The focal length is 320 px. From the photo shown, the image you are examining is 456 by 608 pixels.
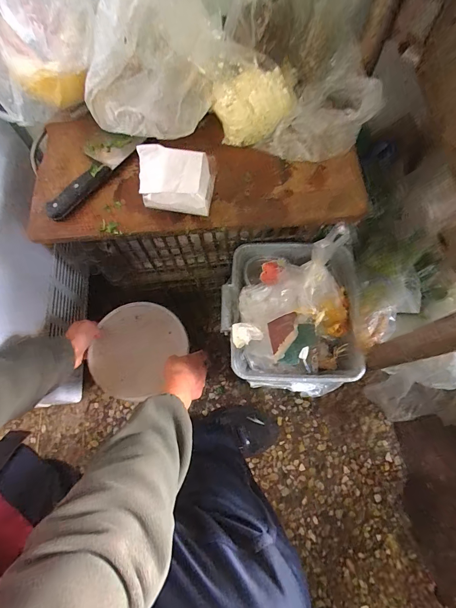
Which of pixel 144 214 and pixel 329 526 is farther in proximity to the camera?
pixel 329 526

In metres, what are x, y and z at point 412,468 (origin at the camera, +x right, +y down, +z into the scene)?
(0.453, 0.404, 0.781)

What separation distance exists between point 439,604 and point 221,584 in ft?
2.284

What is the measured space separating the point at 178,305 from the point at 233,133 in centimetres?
51.7

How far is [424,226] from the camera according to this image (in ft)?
2.160

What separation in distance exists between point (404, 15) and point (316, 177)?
273 millimetres

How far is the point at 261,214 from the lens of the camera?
0.455m

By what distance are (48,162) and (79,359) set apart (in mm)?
344

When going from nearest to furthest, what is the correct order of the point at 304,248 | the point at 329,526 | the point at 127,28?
1. the point at 127,28
2. the point at 304,248
3. the point at 329,526

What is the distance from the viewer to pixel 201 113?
497 millimetres

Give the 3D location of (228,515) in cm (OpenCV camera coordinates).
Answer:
(0.0, 23.2, 35.0)

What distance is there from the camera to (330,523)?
29.04 inches

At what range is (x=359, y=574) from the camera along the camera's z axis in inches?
27.57

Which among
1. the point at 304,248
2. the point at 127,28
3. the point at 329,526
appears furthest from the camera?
the point at 329,526

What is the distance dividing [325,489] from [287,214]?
2.164 ft

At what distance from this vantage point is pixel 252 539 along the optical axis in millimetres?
319

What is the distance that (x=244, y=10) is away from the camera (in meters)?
0.420

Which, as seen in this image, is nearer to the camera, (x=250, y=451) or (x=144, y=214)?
(x=144, y=214)

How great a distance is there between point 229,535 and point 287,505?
49.7cm

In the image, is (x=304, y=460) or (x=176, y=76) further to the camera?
(x=304, y=460)

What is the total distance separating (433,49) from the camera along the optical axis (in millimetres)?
434

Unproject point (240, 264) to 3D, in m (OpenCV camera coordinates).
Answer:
(0.025, -0.078, 0.627)

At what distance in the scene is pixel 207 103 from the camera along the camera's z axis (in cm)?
49.2
